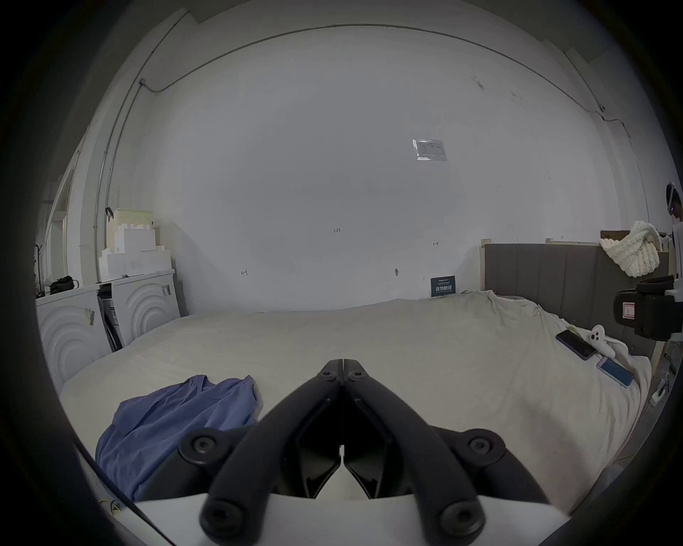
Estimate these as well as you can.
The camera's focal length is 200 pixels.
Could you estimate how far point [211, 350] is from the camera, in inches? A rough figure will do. about 26 in
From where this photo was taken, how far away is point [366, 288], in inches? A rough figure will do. about 48 in
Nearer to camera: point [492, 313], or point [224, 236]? point [492, 313]
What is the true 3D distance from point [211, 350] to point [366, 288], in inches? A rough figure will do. about 36 in
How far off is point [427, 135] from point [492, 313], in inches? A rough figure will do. about 46 in
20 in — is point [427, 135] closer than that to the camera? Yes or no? no
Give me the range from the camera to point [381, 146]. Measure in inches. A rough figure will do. about 44 in
